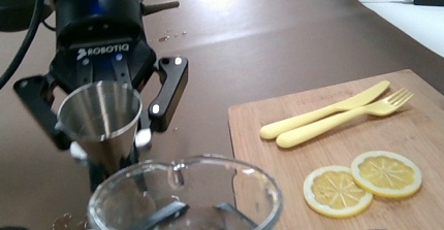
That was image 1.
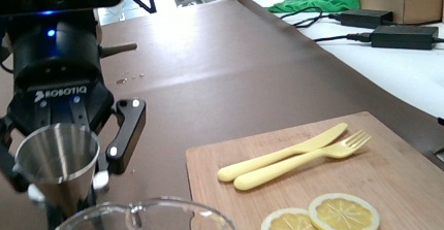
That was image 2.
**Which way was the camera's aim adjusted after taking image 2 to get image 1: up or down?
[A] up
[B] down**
[B]

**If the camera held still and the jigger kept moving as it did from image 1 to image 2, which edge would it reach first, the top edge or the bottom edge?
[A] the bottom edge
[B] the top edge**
[A]

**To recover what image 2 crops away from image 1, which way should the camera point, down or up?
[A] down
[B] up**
[A]

